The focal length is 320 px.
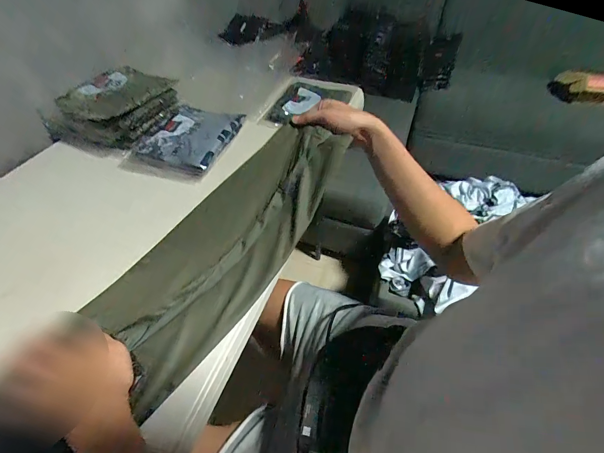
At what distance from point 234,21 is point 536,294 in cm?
144.1

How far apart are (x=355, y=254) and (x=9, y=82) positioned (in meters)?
1.170

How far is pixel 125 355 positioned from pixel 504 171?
1693mm

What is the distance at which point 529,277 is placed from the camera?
268 mm

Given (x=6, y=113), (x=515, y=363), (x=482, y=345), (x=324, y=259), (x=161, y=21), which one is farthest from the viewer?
(x=324, y=259)

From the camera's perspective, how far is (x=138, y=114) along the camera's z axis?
715mm

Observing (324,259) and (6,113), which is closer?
(6,113)

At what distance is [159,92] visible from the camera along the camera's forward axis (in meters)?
0.741

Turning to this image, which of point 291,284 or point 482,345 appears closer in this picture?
point 482,345

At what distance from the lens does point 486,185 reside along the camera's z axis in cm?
104.5

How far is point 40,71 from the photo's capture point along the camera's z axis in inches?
25.86

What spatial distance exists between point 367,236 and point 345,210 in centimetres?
19.3

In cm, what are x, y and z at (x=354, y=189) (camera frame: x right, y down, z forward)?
(16.7, -11.9, 102.6)

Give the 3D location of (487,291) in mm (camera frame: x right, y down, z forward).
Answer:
(177, 62, 308)

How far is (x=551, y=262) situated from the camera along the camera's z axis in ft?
0.838

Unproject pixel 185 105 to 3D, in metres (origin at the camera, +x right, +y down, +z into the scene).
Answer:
(-0.274, -0.286, 0.758)

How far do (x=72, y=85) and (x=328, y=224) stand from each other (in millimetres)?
862

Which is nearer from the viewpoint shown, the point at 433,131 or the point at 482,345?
the point at 482,345

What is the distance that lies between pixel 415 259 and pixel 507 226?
0.618 metres

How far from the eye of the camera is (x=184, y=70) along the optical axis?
3.359 ft

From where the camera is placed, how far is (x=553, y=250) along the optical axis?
261mm

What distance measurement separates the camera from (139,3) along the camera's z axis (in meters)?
0.949

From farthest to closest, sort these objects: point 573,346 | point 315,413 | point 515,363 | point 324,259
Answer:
point 324,259 → point 315,413 → point 515,363 → point 573,346
